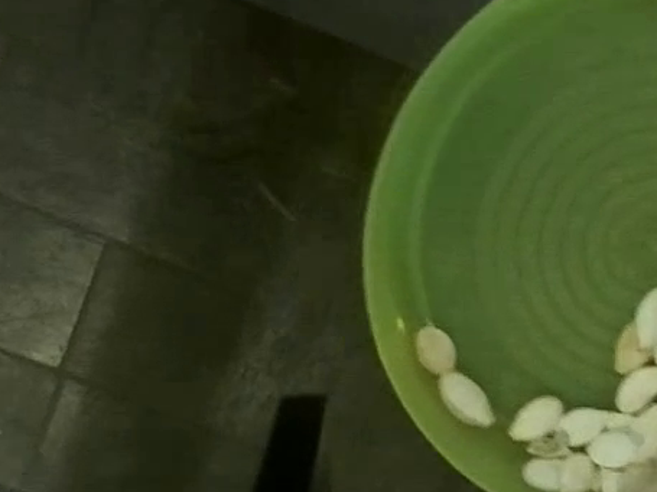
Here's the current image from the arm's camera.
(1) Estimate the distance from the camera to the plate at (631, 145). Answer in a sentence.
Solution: As far as I can tell, the plate at (631, 145) is 32.5 cm from the camera.
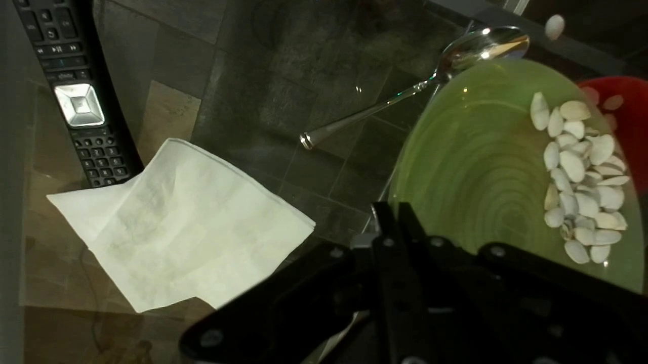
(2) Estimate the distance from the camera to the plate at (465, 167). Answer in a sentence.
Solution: As far as I can tell, the plate at (465, 167) is 19.8 cm from the camera.
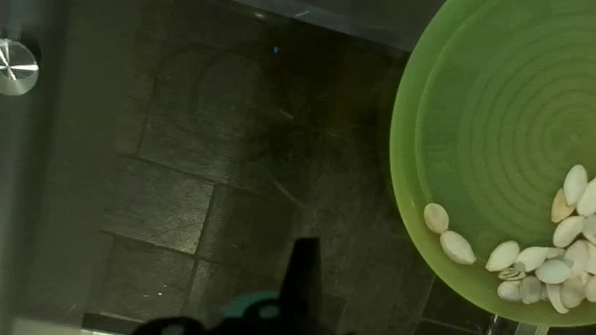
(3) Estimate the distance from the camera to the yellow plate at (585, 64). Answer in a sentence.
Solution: As far as I can tell, the yellow plate at (585, 64) is 24.7 cm from the camera.
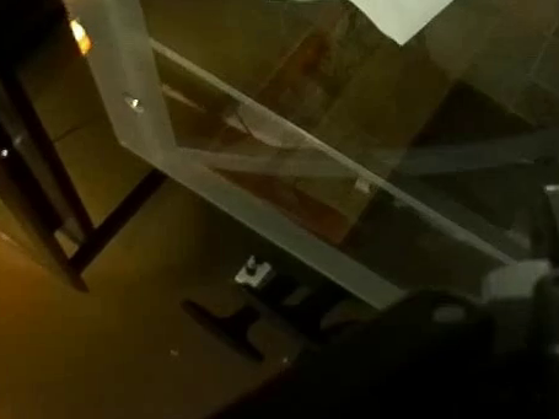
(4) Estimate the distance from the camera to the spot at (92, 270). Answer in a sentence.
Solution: As far as I can tell, the spot at (92, 270) is 280.9 cm from the camera.
